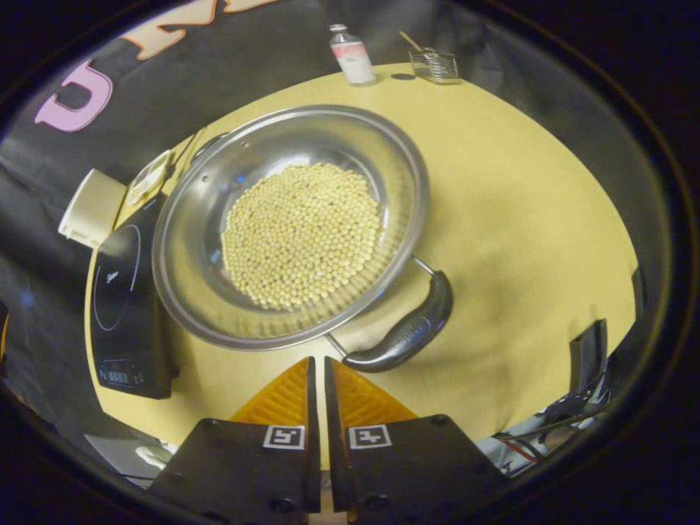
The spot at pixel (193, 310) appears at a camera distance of 180 millimeters.
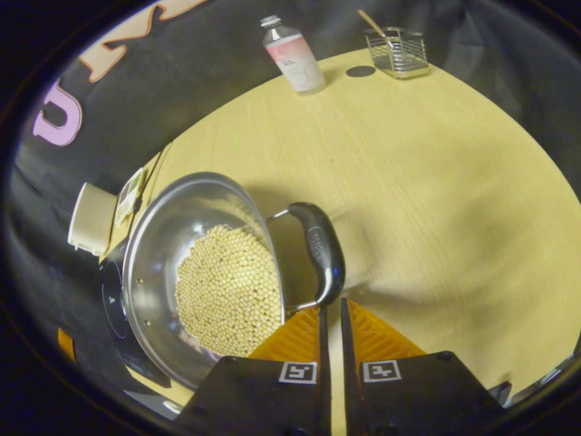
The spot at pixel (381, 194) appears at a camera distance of 197 millimeters.
